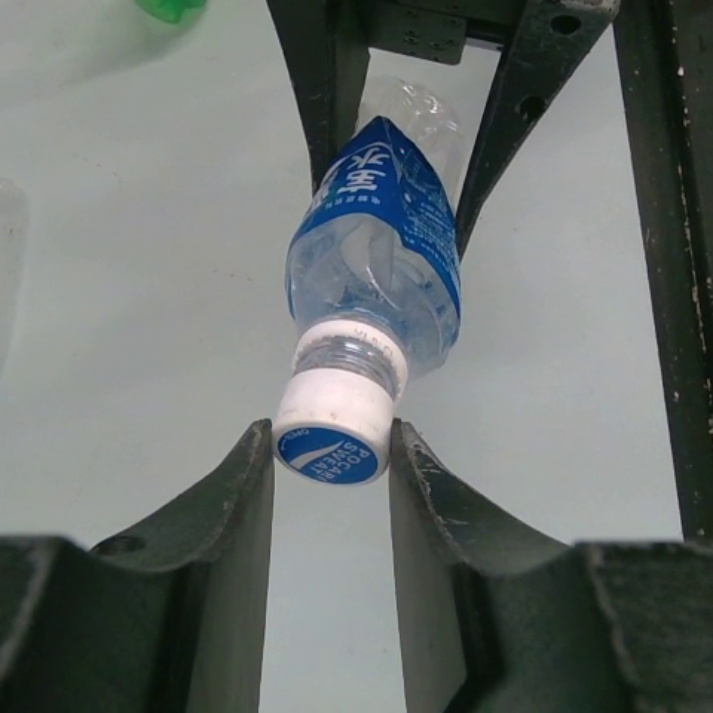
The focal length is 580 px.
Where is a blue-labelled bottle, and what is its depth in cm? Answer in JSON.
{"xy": [372, 275], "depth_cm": 16.8}
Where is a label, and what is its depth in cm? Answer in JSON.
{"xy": [323, 453], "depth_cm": 11.9}
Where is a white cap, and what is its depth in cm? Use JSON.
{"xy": [334, 415], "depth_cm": 13.4}
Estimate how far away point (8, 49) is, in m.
0.52
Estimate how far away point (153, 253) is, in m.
0.49
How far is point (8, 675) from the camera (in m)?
0.03
